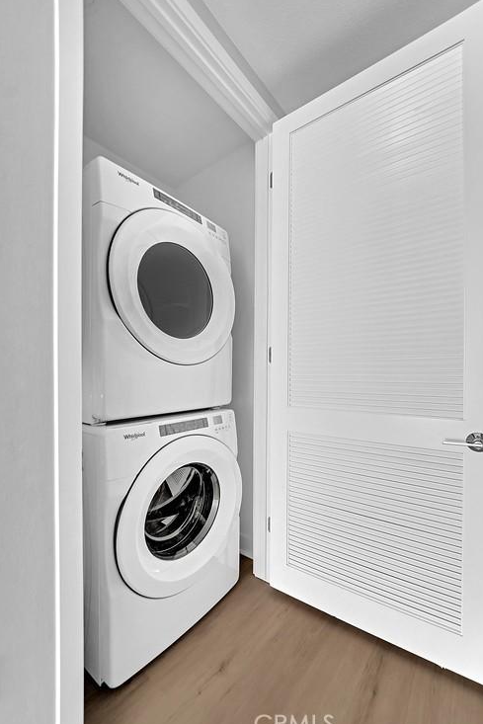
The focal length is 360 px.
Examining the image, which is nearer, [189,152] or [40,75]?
[40,75]

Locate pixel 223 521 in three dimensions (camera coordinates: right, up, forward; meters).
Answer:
(-0.08, -0.68, 1.54)

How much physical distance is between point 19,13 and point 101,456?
111 centimetres

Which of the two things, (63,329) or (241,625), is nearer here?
(63,329)

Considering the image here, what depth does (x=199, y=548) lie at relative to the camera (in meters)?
1.44

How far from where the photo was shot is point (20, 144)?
2.62ft

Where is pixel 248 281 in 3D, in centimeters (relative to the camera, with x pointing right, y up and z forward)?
(4, 43, 190)

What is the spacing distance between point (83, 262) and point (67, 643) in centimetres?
106

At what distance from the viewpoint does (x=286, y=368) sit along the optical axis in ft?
5.24

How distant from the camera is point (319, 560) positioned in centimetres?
148

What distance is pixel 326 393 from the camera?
1464 mm

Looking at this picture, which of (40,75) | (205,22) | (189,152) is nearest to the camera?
(40,75)

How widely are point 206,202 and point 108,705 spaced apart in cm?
222

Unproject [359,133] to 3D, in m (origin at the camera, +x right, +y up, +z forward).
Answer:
(0.45, 0.87, 1.37)

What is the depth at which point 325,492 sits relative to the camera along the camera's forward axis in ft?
4.80

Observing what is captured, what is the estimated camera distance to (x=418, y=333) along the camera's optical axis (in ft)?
4.06

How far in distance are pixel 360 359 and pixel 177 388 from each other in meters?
0.71

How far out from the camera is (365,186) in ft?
4.42

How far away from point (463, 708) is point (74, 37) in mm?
2135

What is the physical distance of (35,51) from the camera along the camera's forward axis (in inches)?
32.2

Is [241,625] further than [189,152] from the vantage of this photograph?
No

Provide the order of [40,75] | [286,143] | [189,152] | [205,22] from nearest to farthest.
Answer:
[40,75]
[205,22]
[286,143]
[189,152]

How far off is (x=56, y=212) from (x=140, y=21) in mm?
881
